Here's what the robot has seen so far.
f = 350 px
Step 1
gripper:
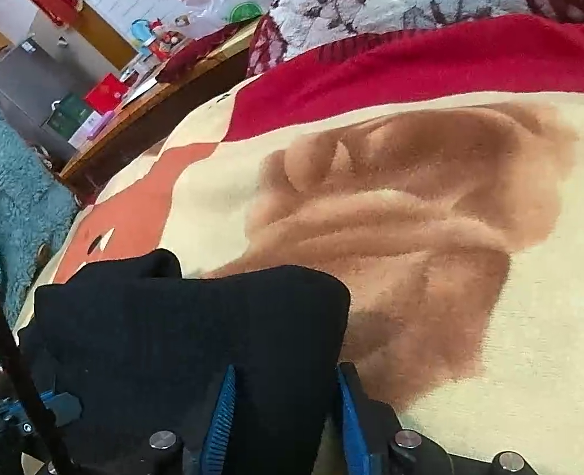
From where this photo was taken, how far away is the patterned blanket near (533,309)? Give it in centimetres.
9.8 cm
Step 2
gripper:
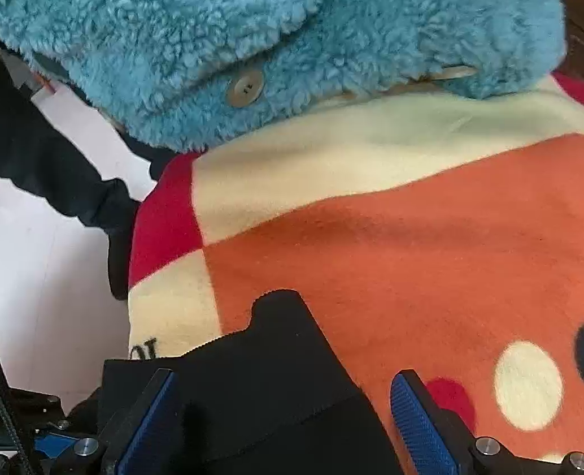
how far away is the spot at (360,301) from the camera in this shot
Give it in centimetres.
14.7 cm
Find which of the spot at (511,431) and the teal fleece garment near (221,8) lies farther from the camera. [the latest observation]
the teal fleece garment near (221,8)
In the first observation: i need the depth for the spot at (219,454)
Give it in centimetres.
7.4 cm
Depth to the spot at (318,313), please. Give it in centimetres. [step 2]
15.0 cm
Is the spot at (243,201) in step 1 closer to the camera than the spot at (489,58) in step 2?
no
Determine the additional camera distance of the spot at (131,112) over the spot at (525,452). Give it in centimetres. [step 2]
11.1 cm
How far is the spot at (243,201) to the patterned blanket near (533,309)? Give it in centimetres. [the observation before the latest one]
17.3 cm
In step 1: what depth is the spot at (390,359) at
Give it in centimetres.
11.5 cm
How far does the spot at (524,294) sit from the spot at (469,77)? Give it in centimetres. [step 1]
16.3 cm
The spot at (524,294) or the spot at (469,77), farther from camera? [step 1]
the spot at (469,77)
